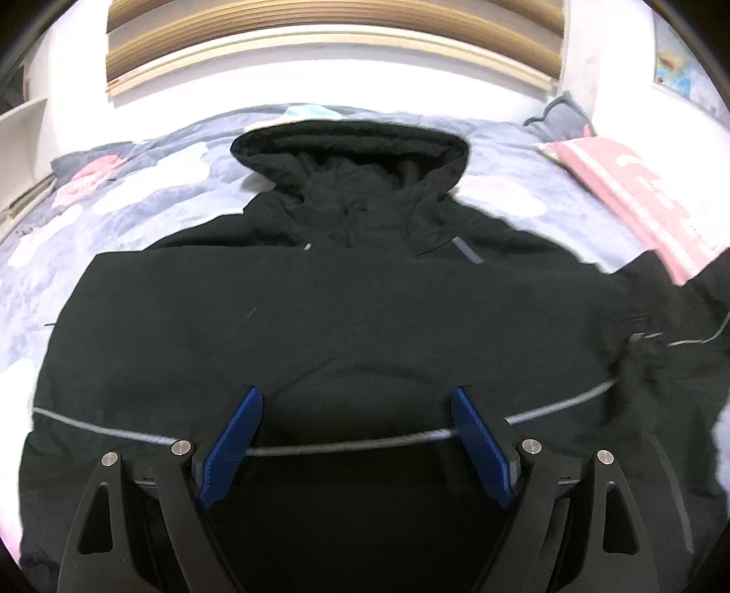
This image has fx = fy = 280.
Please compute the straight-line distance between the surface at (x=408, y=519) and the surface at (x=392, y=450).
It comes to 2.8 centimeters.
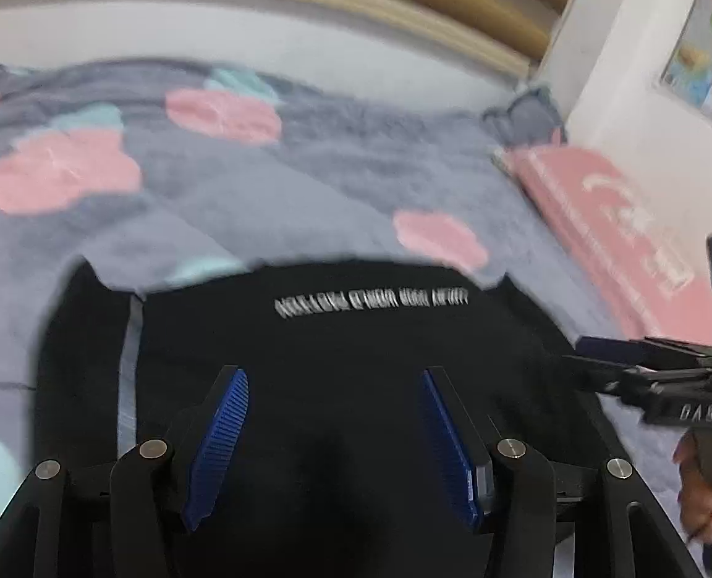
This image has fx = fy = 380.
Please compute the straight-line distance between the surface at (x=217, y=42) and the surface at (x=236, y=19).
It comes to 6.2 centimeters.
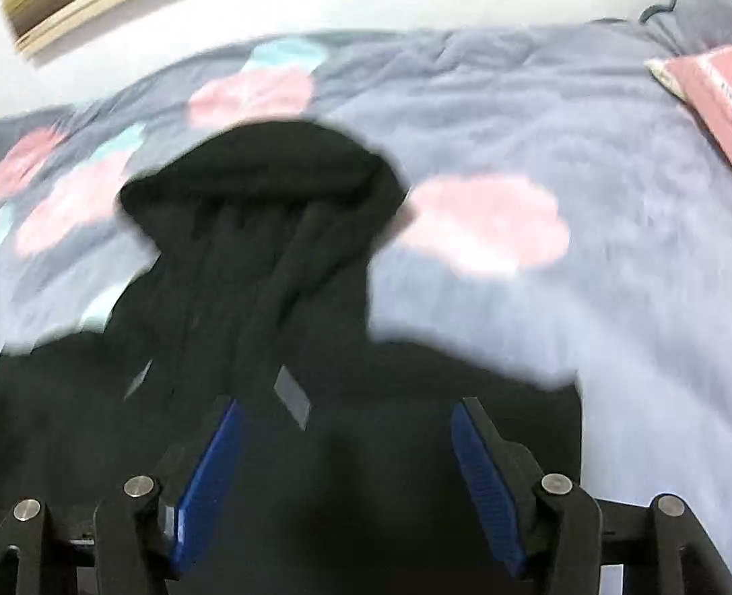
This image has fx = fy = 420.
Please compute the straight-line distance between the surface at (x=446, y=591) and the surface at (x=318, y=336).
It comes to 17.0 centimeters.
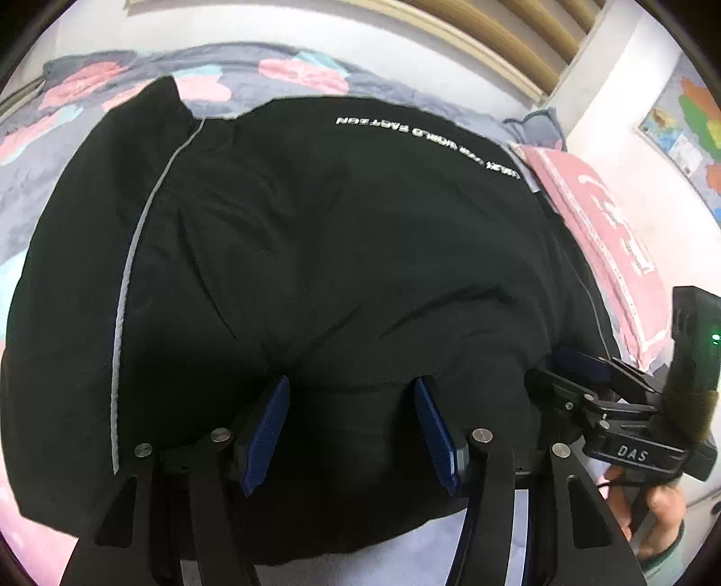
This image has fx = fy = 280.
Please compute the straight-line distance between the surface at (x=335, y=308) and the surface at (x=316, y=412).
It comes to 4.5 centimeters.
